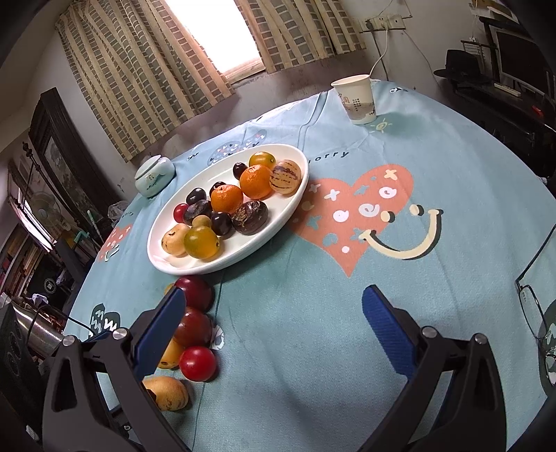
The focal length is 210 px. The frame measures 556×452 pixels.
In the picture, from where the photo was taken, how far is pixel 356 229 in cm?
18.8

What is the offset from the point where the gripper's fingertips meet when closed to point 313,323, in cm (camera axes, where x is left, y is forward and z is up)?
(-2.7, 1.7, -3.5)

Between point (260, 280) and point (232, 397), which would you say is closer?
point (232, 397)

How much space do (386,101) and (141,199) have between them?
2.389 ft

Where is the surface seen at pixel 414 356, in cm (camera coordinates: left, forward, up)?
(-5.1, 5.5, -4.7)

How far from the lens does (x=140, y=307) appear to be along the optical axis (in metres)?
0.242

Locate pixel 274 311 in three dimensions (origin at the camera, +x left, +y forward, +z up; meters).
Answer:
(0.001, 0.168, -0.069)

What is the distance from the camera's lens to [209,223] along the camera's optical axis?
10.50 inches

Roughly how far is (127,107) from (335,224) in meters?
1.359

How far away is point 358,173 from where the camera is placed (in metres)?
0.239

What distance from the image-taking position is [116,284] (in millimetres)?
310

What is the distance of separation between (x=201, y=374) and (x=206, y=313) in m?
0.071

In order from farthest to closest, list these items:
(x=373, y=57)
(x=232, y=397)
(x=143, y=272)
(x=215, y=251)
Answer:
(x=373, y=57) > (x=143, y=272) > (x=215, y=251) > (x=232, y=397)

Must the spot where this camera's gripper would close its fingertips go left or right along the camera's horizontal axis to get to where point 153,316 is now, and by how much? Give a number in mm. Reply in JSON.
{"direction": "left", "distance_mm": 55}

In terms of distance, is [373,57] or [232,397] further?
[373,57]

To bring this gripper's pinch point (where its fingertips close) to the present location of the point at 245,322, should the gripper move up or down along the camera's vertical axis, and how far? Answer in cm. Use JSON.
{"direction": "down", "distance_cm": 4.6}

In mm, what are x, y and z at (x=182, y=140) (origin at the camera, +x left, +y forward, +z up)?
(560, 1134, 524)

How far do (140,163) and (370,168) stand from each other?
4.931 feet

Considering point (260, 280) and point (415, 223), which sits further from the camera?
point (260, 280)

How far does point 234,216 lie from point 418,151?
242 mm

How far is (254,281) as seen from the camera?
199 millimetres

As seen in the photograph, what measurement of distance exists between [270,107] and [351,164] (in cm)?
92.5

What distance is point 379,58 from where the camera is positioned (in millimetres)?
668

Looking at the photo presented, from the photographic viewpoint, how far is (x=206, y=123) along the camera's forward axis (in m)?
1.066

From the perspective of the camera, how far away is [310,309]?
0.156 meters

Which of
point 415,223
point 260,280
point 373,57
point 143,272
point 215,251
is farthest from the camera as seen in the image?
point 373,57

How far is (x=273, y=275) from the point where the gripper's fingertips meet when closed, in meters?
0.065
